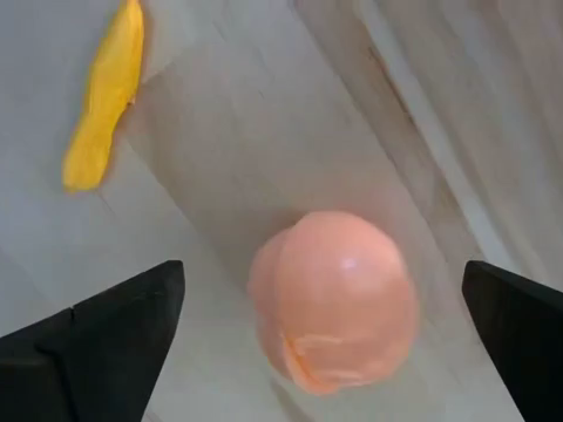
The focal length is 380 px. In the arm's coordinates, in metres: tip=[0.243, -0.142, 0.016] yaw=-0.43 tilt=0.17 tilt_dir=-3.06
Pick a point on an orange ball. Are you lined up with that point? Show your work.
Orange ball: pixel (333, 298)
Going straight down, the gripper lands at: (333, 281)
Offset right in the picture ≈ 0.000 m
Offset up in the picture ≈ -0.003 m
Picture right, in the arm's axes = (cos(yaw), sin(yaw)) = (cos(-0.43), sin(-0.43)) = (0.909, -0.417)
Picture up, in the arm's axes = (-sin(yaw), cos(yaw)) = (0.417, 0.909)
Move = offset right × picture right + offset up × picture up = 0.000 × (0.909, -0.417) + (-0.003) × (0.417, 0.909) = (-0.001, -0.003) m
Target = tip + move = (0.243, -0.142) + (-0.001, -0.003) = (0.242, -0.145) m
Length of the move = √((-0.001)² + (-0.003)²) = 0.003 m
Lined up (within 0.02 m)? 0.003 < 0.02, so yes
